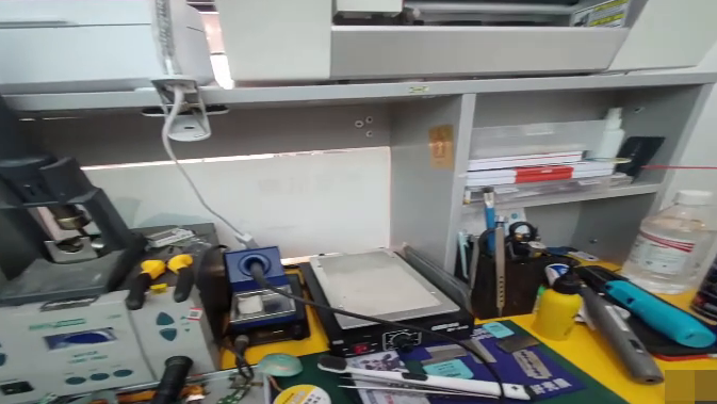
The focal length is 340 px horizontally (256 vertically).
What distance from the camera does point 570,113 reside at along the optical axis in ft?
1.777

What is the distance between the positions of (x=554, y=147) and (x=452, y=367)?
353mm

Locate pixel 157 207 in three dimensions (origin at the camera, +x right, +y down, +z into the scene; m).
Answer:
(-0.298, 0.010, 0.477)

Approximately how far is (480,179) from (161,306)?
0.369 metres

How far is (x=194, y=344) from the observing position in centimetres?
27.8

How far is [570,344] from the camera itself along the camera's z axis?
1.206 feet

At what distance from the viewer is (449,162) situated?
1.329 ft

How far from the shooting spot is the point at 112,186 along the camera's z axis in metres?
0.456

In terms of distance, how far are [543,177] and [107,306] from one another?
477 millimetres

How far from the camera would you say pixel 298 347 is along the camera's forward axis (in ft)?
1.177

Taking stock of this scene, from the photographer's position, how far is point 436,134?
0.421 metres

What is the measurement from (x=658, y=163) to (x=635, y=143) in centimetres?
4.6

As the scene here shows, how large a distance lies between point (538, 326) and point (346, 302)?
0.727 feet

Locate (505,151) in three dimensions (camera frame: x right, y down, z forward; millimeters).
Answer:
(170, -77, 432)

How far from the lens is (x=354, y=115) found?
52.4cm

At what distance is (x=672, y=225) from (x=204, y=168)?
2.027ft

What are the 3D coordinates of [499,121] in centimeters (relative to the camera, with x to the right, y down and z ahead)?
(19.7, -15.0, 52.6)

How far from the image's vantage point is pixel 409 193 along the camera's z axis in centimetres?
53.4
